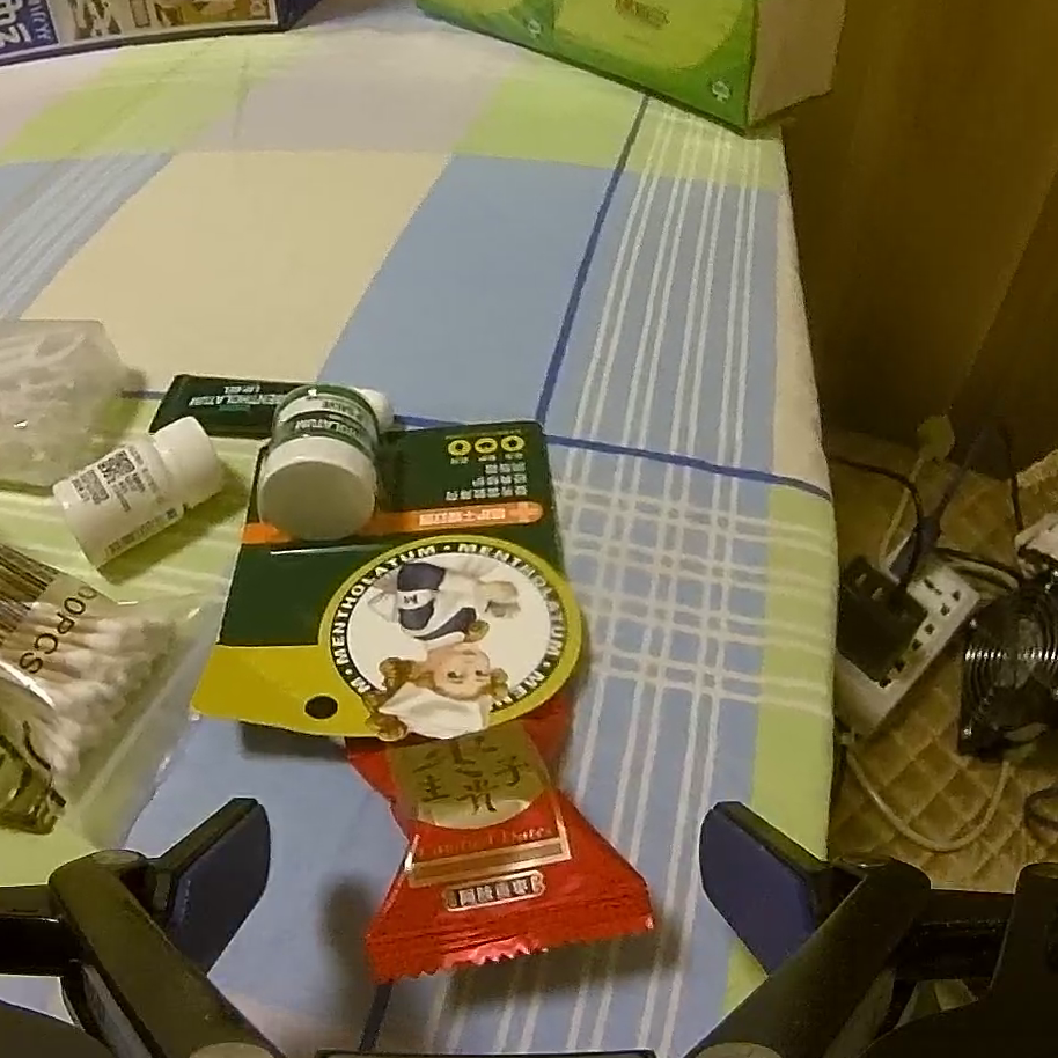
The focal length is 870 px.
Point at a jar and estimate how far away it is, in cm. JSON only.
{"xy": [320, 467], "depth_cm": 22.3}
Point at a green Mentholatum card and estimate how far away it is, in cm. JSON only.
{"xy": [417, 595], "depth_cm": 23.0}
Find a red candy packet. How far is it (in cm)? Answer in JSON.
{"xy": [498, 849], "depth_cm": 16.0}
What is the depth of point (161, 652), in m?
0.215
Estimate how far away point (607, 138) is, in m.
0.372
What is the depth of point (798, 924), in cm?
10.1
